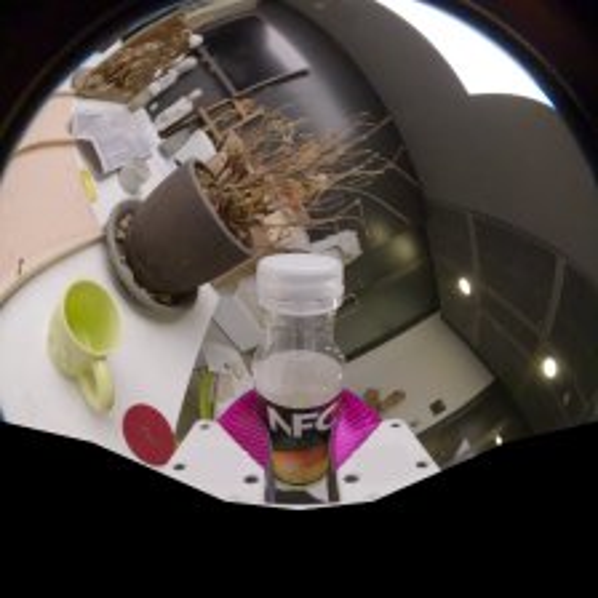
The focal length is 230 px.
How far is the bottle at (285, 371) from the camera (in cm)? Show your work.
Actual size ≈ 3.9 cm
Opposite edges: (254, 371), (343, 371)
Size in the image = 343 - 254 = 89 px
Depth = focal length · actual size / size in the image = 230 · 3.9 / 89 = 10.1 cm
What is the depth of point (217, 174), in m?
0.37
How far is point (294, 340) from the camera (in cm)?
9.1
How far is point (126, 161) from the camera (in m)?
0.38
